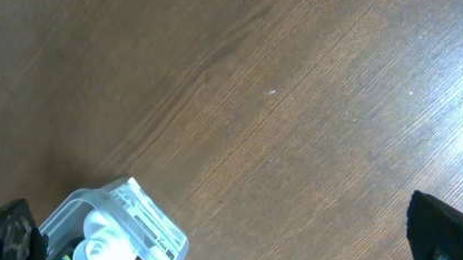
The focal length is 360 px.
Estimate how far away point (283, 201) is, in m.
0.38
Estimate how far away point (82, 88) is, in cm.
42.8
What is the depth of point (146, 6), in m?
0.41
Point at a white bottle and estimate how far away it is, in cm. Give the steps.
Location: (104, 255)
Endpoints: (83, 241), (135, 258)
Span in the image = √((135 − 83)² + (258 − 241)²) = 55 px
Physical span ≈ 5.4 cm
Distance from the camera = focal length × physical span / span in the image = 360 × 5.4 / 55 = 35.3 cm
